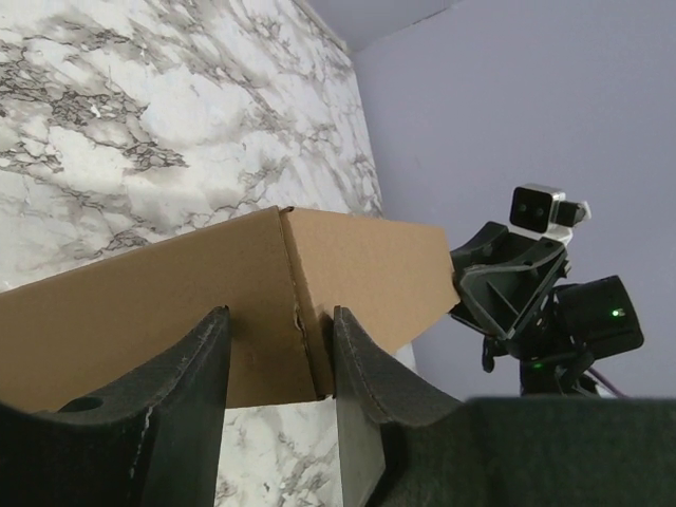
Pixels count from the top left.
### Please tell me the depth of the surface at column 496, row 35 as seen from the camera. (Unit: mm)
Around 854 millimeters.

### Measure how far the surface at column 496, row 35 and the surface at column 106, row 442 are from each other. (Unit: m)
Looks like 0.959 meters.

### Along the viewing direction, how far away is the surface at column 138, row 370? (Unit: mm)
Roughly 90 millimeters from the viewpoint.

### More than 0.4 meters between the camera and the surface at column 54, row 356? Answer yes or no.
No

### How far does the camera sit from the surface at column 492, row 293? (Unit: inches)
15.4 inches, roughly.

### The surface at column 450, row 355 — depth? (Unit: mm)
Depth: 877 millimeters.

